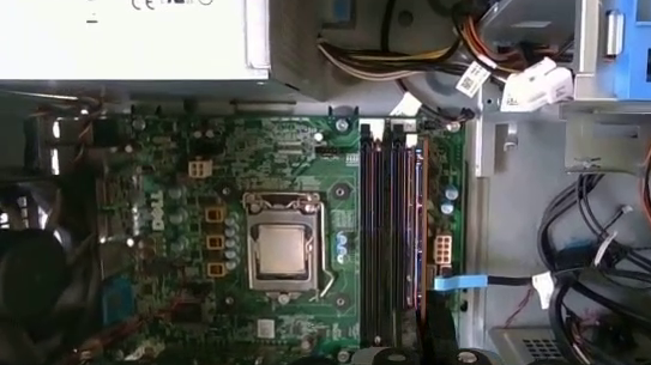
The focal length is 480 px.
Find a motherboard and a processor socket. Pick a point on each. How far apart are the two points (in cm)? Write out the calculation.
Motherboard: pixel (267, 241), depth ≈ 30.9 cm
Processor socket: pixel (285, 223), depth ≈ 30.9 cm
Gap across the image ≈ 1.7 cm
Depth gap = 30.9 − 30.9 = 0.0 cm
Total distance = √(gap across the image² + depth gap²) = √(1.7² + 0.0²) = 1.7 cm
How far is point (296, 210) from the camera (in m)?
0.308
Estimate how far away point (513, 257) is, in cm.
33.4
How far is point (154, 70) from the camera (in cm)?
16.3
